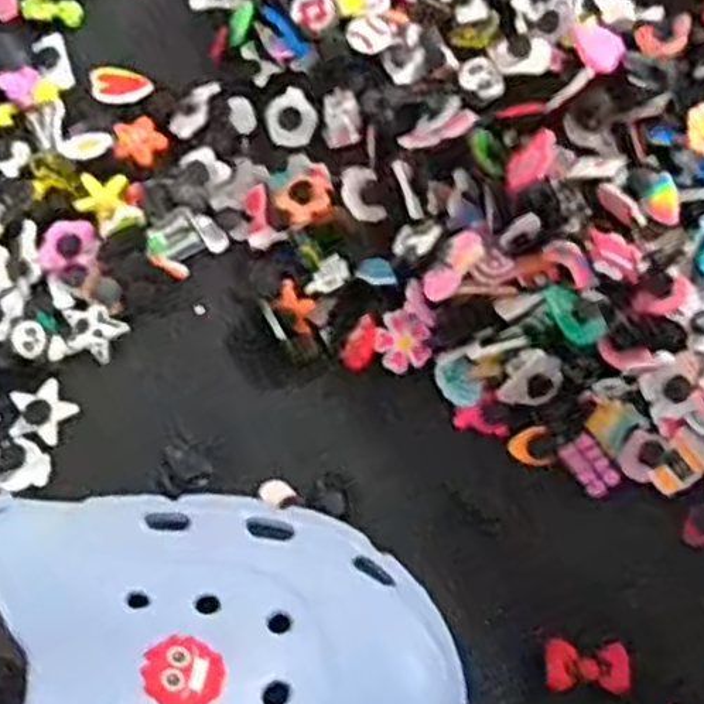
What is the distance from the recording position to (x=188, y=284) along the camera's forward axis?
427mm

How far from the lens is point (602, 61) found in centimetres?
44.6

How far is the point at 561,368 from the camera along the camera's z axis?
392 mm

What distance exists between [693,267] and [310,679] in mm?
249

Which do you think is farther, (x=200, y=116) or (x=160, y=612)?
(x=200, y=116)

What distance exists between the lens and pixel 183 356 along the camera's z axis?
41.6 centimetres

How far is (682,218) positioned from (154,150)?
0.24 metres

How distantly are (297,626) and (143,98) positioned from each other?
27.7cm

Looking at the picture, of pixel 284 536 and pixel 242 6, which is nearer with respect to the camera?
pixel 284 536

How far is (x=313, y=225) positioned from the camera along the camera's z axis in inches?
16.66

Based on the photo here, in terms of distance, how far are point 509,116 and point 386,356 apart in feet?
0.45

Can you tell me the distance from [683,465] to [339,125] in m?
0.22

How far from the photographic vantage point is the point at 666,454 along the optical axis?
382 mm

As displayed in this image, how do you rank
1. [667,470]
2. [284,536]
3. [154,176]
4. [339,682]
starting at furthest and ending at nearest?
[154,176] > [667,470] > [284,536] > [339,682]

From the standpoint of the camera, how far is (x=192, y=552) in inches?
12.60

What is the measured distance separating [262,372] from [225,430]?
0.03 m

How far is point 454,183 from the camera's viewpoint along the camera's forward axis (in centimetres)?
42.8

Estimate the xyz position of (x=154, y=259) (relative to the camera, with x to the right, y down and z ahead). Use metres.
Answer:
(-0.087, -0.041, 0.423)

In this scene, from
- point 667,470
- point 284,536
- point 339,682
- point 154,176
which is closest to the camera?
point 339,682

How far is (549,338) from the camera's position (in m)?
0.40

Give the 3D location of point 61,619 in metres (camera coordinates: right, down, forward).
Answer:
(-0.090, 0.083, 0.292)

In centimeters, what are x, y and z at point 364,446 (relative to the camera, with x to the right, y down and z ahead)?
(0.5, 4.0, 39.9)

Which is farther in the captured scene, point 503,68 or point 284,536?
point 503,68
